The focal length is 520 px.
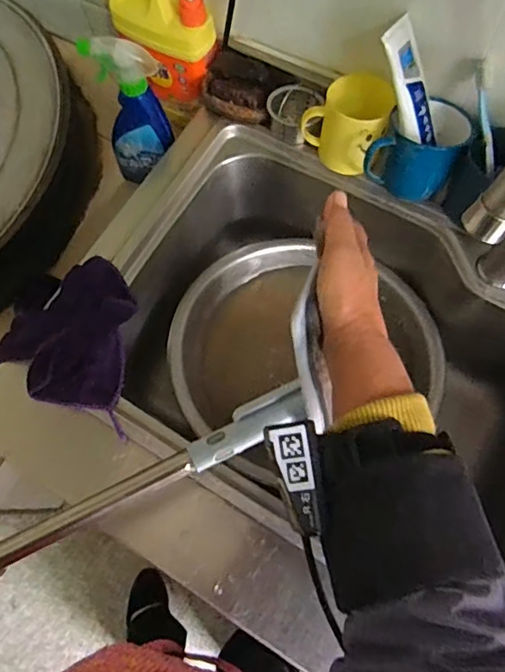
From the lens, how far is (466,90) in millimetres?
567

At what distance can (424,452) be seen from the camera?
0.316m

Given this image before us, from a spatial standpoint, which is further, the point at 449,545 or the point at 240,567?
the point at 240,567

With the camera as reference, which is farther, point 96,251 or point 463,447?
point 463,447

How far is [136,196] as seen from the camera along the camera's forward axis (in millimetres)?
673

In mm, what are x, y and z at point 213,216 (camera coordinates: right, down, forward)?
(-57, -175, 753)

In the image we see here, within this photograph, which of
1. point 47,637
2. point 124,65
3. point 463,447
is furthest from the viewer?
point 47,637

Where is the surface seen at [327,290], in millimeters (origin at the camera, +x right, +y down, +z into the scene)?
(53, -32, 370)

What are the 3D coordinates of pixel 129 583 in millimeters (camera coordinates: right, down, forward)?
(-277, 555, 1212)

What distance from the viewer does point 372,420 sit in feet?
1.080

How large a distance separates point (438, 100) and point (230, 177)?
273mm

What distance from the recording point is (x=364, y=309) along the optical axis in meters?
0.364

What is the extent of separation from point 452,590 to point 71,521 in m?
0.323

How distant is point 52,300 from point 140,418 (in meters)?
0.180

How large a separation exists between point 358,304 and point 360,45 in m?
0.384

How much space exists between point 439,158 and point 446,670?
48.1 cm

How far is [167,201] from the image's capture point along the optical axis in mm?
664

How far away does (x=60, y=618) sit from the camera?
123.6 cm

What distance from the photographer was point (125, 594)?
47.66 inches

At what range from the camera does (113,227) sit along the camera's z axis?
2.169 ft

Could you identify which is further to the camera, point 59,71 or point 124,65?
point 59,71

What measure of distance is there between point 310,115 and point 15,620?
4.171 feet

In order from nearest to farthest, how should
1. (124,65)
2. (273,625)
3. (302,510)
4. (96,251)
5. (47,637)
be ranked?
(302,510), (273,625), (124,65), (96,251), (47,637)
